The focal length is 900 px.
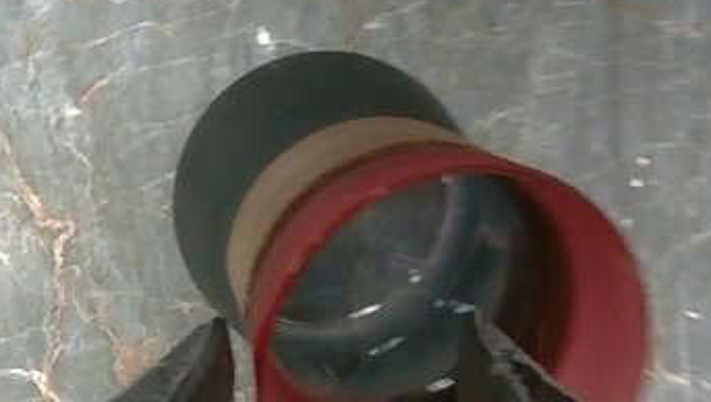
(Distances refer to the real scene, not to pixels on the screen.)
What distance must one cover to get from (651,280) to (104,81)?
7.58 inches

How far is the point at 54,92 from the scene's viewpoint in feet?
0.83

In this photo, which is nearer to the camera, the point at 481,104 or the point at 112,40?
the point at 112,40

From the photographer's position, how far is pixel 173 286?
274mm

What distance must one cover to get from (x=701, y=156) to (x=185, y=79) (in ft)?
0.57

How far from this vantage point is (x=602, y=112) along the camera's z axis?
0.957ft

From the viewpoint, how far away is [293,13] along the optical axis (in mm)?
263

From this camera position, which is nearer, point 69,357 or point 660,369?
point 69,357

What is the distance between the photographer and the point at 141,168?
0.864 ft

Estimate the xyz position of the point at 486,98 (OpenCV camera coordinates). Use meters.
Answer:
(0.041, -0.032, 0.282)

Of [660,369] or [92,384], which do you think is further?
[660,369]

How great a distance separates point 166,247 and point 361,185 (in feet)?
0.44

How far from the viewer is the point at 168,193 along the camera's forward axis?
0.27 meters

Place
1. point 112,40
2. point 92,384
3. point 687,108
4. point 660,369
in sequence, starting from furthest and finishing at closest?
point 660,369 → point 687,108 → point 92,384 → point 112,40

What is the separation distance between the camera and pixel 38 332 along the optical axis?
0.878ft

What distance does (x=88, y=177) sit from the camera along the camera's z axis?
261 millimetres

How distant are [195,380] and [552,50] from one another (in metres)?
0.20

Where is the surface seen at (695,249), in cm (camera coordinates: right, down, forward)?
(11.8, 1.7, 31.1)

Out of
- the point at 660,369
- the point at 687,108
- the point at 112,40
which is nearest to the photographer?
the point at 112,40

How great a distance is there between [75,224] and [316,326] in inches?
3.12

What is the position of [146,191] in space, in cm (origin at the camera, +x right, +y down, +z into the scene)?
(-6.2, -0.3, 26.5)

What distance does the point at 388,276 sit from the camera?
0.28 metres
